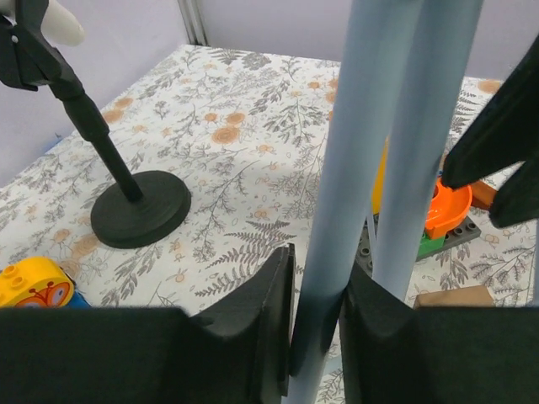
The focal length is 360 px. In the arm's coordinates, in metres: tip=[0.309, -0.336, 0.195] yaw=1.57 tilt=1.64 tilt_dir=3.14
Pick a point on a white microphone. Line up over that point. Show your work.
White microphone: pixel (63, 29)
Spot straight below the gripper: (330, 391)
Gap right in the picture ≈ -0.217 m
Gap up in the picture ≈ 0.232 m
Picture right, in the arm's axes = (cos(yaw), sin(yaw)) = (cos(1.57), sin(1.57)) = (0.001, 1.000)
Picture up, in the arm's axes = (-sin(yaw), cos(yaw)) = (-1.000, 0.001)
Move = gap right × picture right + gap up × picture up = -0.217 × (0.001, 1.000) + 0.232 × (-1.000, 0.001) = (-0.232, -0.217) m
Goal = tip + move = (0.309, -0.336) + (-0.232, -0.217) = (0.077, -0.553) m
Distance to move = √((-0.232)² + (-0.217)²) = 0.318 m
Lined up before moving (within 0.02 m)? 0.318 ≥ 0.02, so no
